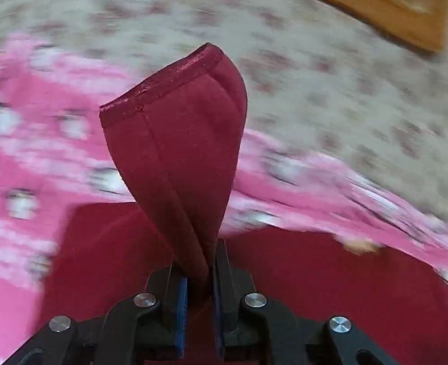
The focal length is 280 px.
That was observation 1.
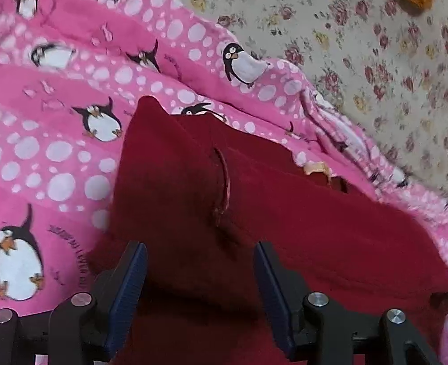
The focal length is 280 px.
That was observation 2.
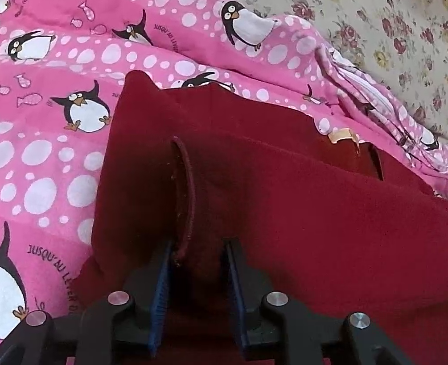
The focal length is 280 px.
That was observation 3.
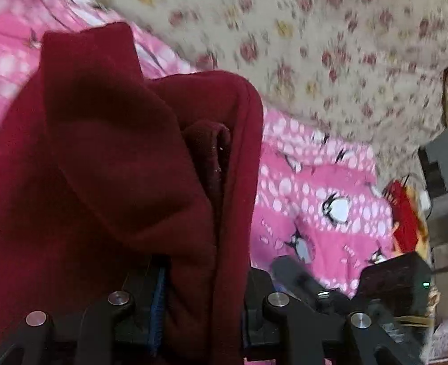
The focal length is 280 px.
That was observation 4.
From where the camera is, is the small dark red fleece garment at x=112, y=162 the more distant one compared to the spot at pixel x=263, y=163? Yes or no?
No
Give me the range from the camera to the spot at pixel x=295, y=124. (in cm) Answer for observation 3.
24.8 cm
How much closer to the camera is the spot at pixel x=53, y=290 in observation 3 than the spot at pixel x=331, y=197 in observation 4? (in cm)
29.9 cm
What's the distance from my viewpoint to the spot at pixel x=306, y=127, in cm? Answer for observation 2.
34.1 cm
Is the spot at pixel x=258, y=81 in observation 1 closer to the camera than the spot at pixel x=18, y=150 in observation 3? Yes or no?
No
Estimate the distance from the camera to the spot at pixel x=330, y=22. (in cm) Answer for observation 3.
25.9 cm
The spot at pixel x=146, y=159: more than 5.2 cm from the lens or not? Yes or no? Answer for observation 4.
Yes
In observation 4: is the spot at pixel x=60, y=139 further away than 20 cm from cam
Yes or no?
No
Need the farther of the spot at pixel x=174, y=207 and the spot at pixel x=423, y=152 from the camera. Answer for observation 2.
The spot at pixel x=423, y=152
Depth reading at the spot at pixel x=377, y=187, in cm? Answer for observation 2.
38.5 cm
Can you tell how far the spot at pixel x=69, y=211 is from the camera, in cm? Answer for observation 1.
26.9 cm
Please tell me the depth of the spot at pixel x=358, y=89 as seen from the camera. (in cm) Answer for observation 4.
40.8 cm
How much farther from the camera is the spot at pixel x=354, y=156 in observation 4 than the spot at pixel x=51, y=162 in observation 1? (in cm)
16.4 cm
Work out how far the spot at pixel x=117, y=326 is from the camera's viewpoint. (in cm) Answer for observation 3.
6.9 cm
